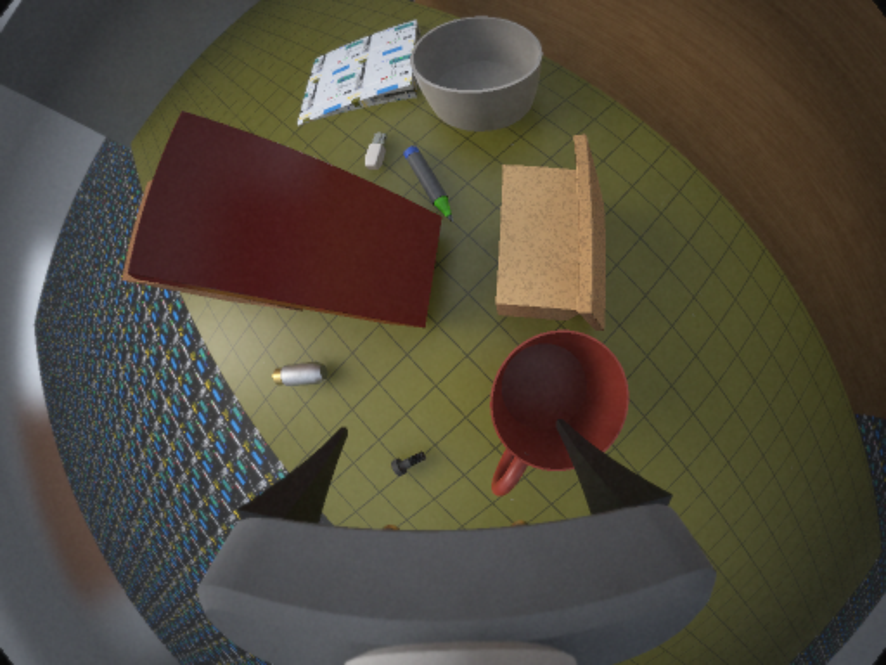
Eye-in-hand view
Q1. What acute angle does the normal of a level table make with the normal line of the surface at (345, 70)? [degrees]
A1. 8 deg

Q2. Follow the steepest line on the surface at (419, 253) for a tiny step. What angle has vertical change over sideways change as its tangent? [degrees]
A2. 57 deg

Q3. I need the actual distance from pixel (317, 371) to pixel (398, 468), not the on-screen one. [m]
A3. 0.108 meters

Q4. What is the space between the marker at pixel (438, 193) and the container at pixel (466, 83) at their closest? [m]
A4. 0.040 meters

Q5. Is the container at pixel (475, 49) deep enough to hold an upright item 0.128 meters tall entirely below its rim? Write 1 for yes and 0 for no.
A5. 0

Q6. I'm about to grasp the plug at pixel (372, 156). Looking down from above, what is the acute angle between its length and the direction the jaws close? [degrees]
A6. 78 deg

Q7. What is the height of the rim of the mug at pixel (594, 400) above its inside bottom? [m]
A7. 0.084 meters

